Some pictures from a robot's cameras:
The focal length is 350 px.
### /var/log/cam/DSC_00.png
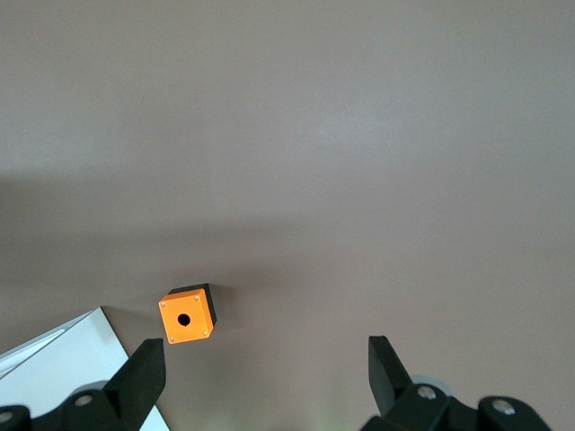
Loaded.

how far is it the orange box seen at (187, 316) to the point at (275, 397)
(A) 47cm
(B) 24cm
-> B
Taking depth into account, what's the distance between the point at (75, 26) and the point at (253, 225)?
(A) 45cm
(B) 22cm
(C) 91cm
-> A
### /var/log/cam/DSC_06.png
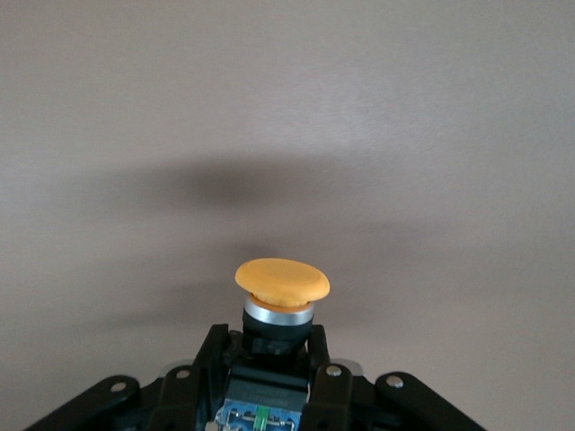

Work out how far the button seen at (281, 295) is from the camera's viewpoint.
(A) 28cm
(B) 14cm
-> B
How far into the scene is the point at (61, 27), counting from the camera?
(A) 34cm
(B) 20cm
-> B
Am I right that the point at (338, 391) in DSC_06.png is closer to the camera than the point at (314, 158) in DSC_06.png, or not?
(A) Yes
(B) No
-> A
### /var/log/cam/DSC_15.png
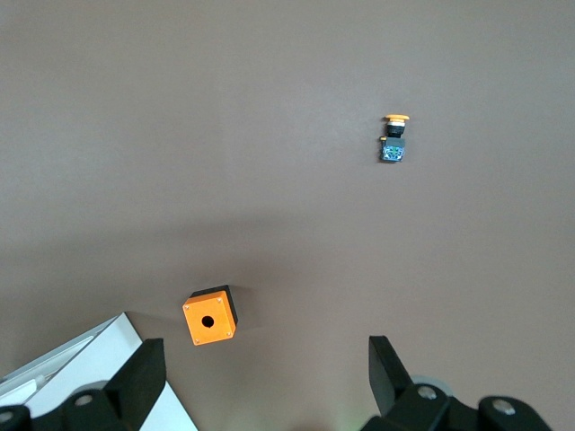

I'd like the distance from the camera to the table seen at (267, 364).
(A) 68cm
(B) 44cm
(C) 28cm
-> A
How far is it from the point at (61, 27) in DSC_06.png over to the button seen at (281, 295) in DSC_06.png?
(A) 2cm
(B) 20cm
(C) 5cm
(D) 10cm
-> B
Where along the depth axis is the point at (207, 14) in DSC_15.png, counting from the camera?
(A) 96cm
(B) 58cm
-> B
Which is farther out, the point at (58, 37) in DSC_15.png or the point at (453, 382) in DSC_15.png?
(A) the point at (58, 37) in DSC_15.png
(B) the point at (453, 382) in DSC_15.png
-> B
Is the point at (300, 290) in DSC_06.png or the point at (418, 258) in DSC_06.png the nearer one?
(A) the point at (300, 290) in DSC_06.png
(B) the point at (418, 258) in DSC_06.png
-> A
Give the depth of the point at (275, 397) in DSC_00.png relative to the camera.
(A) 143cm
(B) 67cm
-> B
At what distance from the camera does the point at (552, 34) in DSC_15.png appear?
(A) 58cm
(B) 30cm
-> A
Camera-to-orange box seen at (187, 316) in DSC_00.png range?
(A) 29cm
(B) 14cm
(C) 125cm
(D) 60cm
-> D
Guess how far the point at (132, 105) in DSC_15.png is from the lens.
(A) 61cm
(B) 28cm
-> A
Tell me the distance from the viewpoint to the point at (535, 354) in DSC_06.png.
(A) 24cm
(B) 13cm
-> A
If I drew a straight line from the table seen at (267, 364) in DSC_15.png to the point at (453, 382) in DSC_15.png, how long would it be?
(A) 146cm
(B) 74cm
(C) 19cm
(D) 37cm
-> D
